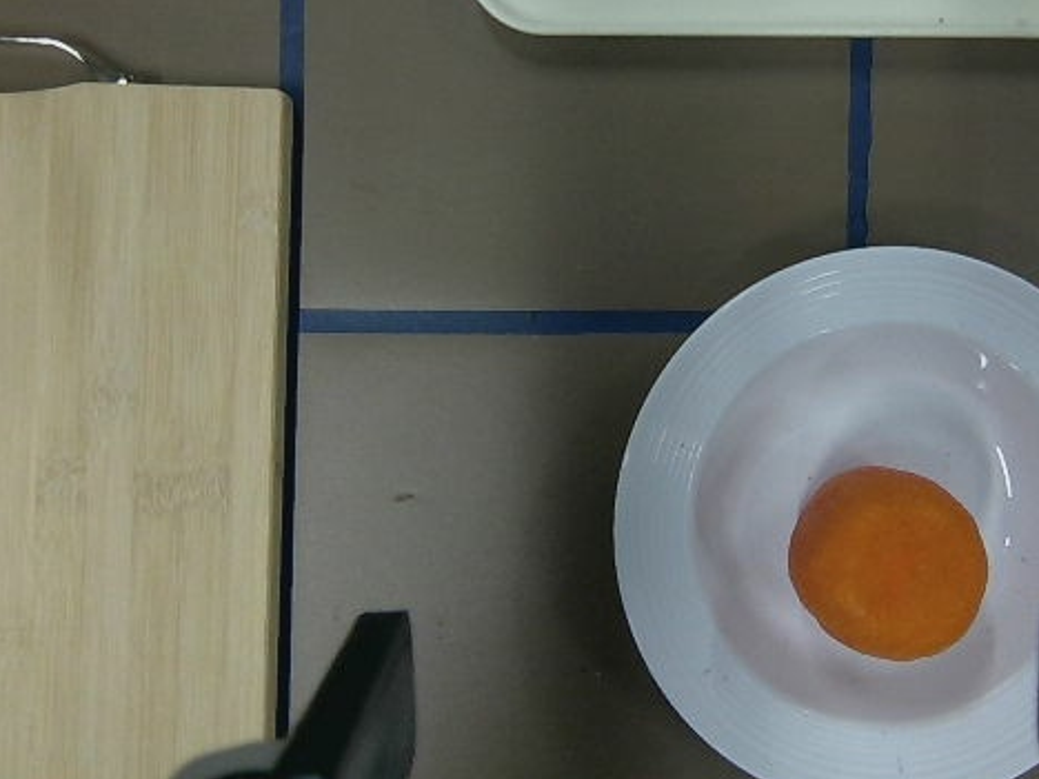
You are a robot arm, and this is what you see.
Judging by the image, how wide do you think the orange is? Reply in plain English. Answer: 7 centimetres, roughly.
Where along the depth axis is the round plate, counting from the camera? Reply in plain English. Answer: Maybe 45 centimetres.
